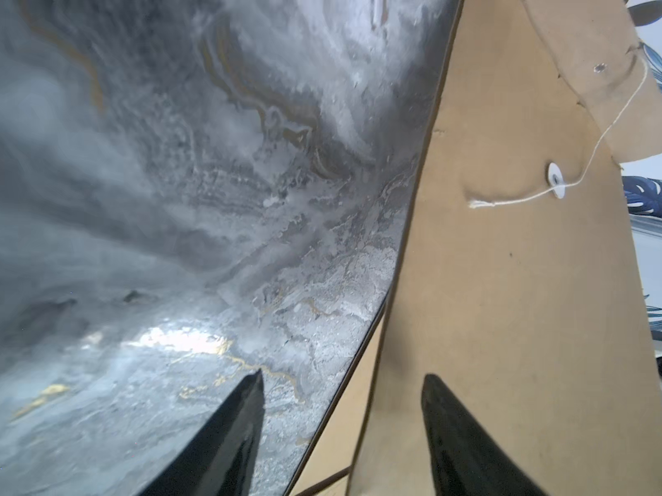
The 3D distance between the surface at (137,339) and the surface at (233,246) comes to 45 millimeters.
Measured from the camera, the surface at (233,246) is 118 millimeters away.
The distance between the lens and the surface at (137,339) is 106 millimeters.
